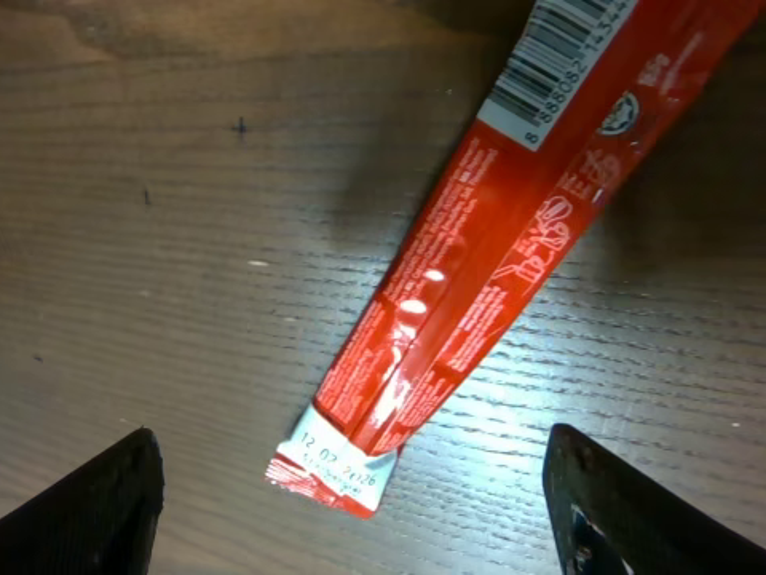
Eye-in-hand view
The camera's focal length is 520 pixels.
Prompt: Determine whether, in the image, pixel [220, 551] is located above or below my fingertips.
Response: below

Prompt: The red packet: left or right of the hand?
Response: right

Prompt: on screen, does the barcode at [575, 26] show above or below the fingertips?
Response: above

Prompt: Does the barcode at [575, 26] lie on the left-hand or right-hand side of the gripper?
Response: right

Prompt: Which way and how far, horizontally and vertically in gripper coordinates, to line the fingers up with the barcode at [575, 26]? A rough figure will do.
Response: right 4 centimetres, up 7 centimetres

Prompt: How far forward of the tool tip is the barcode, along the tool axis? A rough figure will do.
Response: approximately 3 centimetres

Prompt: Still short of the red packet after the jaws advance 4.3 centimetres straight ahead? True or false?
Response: false

